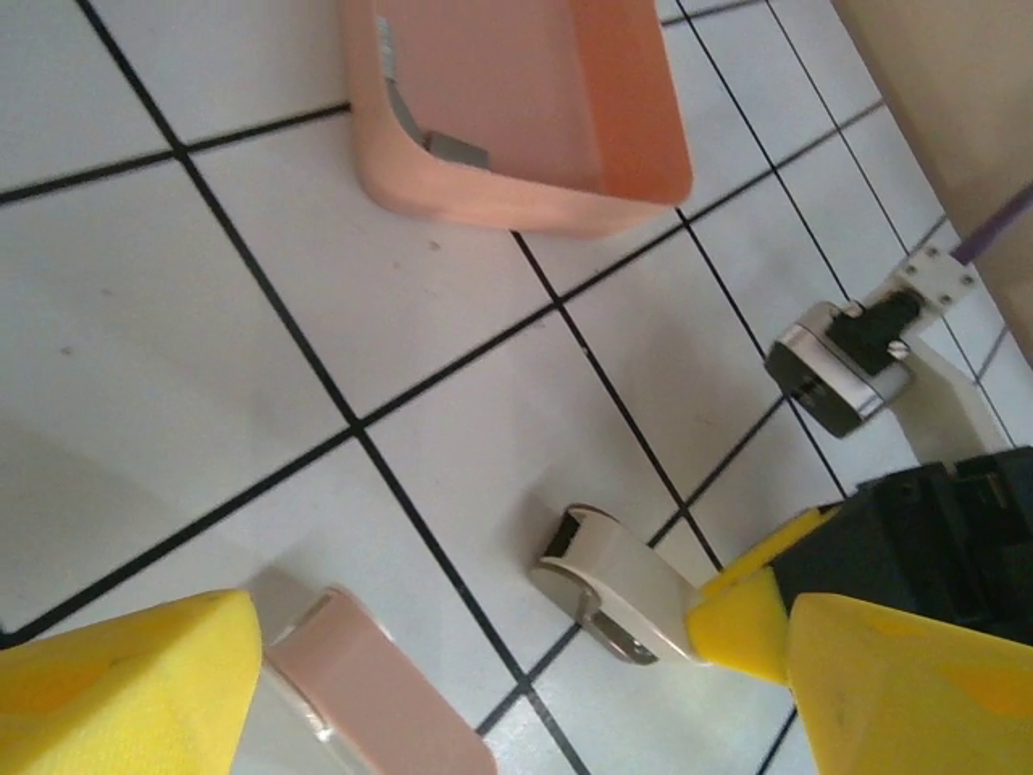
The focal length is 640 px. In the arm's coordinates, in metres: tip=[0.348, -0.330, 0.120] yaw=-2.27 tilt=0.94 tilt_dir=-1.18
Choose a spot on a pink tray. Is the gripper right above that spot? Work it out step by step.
Pink tray: pixel (485, 194)
Where the gripper would land: (348, 620)
Gap right in the picture ≈ 0.032 m
Gap up in the picture ≈ 0.136 m
Picture right, in the arm's axes = (cos(yaw), sin(yaw)) = (cos(-2.27), sin(-2.27)) = (-0.644, -0.765)
Picture up, in the arm's axes = (-sin(yaw), cos(yaw)) = (0.765, -0.644)
Move = gap right * picture right + gap up * picture up = 0.032 * (-0.644, -0.765) + 0.136 * (0.765, -0.644) = (0.083, -0.112) m
Target = tip + move = (0.348, -0.330) + (0.083, -0.112) = (0.431, -0.442) m
Length of the move = sqrt(0.083^2 + (-0.112)^2) = 0.139 m
Lined up (within 0.02 m)? 0.139 >= 0.02, so no
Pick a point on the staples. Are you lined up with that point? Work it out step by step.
Staples: pixel (457, 149)
Where the gripper would land: (348, 620)
Gap right in the picture ≈ 0.032 m
Gap up in the picture ≈ 0.169 m
Picture right, in the arm's axes = (cos(yaw), sin(yaw)) = (cos(-2.27), sin(-2.27)) = (-0.644, -0.765)
Picture up, in the arm's axes = (-sin(yaw), cos(yaw)) = (0.765, -0.644)
Move = gap right * picture right + gap up * picture up = 0.032 * (-0.644, -0.765) + 0.169 * (0.765, -0.644) = (0.109, -0.133) m
Target = tip + move = (0.348, -0.330) + (0.109, -0.133) = (0.457, -0.463) m
Length of the move = sqrt(0.109^2 + (-0.133)^2) = 0.172 m
Lined up (within 0.02 m)? 0.172 >= 0.02, so no
